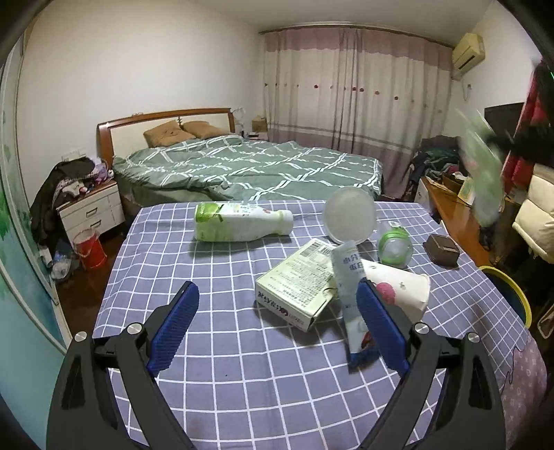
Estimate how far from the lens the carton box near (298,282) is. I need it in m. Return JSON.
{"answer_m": 0.215}

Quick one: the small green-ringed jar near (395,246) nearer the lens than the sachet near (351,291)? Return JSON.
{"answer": false}

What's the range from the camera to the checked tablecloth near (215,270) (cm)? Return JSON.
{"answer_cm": 26.9}

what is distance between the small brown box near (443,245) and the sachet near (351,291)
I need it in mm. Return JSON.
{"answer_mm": 256}

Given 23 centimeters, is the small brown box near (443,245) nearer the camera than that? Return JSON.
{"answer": false}

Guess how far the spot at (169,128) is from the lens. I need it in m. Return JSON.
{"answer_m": 1.881}

